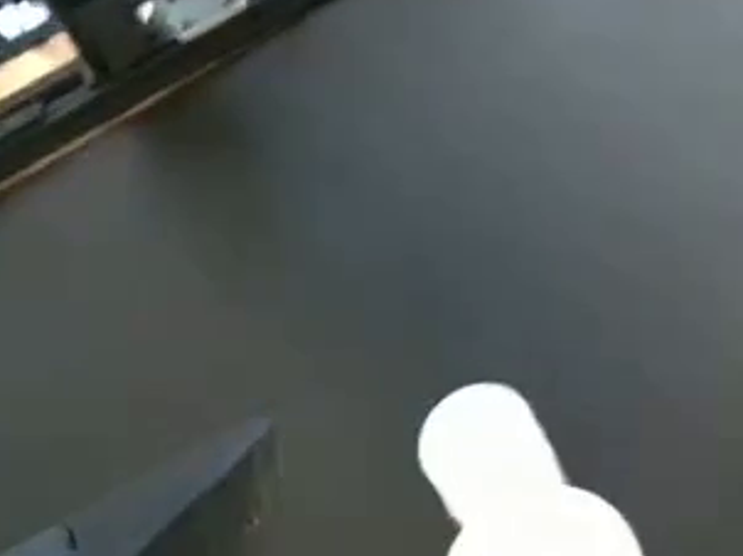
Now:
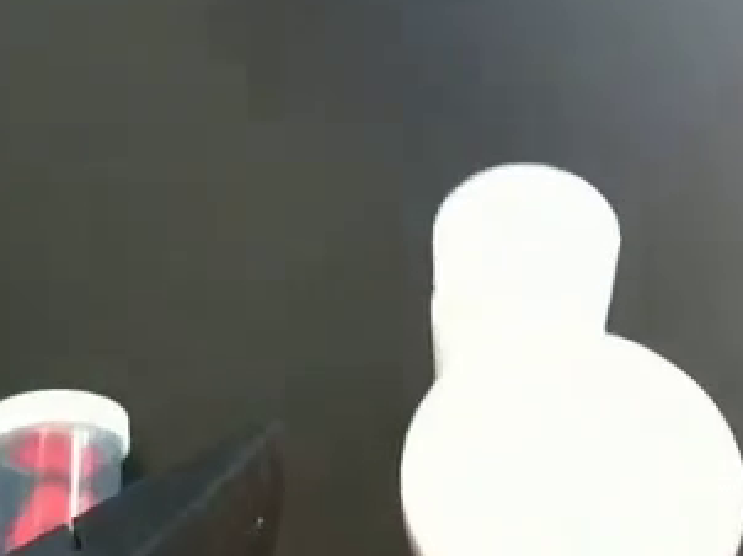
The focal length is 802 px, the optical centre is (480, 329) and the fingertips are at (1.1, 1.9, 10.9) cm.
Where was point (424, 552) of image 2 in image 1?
out of view
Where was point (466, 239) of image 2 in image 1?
[444, 451]
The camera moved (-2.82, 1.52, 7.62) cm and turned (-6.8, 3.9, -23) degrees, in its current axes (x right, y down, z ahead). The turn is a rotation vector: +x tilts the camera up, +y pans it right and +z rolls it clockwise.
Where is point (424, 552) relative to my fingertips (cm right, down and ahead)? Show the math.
Match in image 1: out of view, so can't triangulate
Depth by eye ≈ 9.8 cm
Right of the camera = (x - centre x) · depth / focal length = (424 - 480) · 9.8 / 802 = -0.7 cm
Down from the camera = (y - centre y) · depth / focal length = (552 - 329) · 9.8 / 802 = 2.7 cm
From the fingertips = (right, down, depth) - fingertips = (-0.7, 2.7, 9.8) - (1.1, 1.9, 10.9) = (-1.8, 0.8, -1.1) cm
If I closed now, would that point be between the fingertips? yes
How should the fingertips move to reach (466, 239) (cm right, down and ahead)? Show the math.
Match in image 1: (444, 451)
Lens distortion: small
Without the rotation = (444, 451) rotated by (6.8, -3.9, 23) degrees = (365, 323)
Disparity in x = 365 - 466 = -101 px
Pixels from centre = 365 - 480 = -115 px
Depth = (focal length · move right - pixels from centre · move ahead) / disparity = (802 · (-2.82) - (-115) · 7.62) / (-101) = (-2261.64 - (-876.3)) / (-101) = -1385.34 / (-101) = 13.7 cm
Right of the camera = (x - centre x) · depth / focal length = (466 - 480) · 13.7 / 802 = -0.2 cm
Down from the camera = (y - centre y) · depth / focal length = (239 - 329) · 13.7 / 802 = -1.5 cm
From the fingertips = (right, down, depth) - fingertips = (-0.2, -1.5, 13.7) - (1.1, 1.9, 10.9) = (-1.3, -3.4, 2.8) cm
If I closed now, would that point be between the fingertips? no
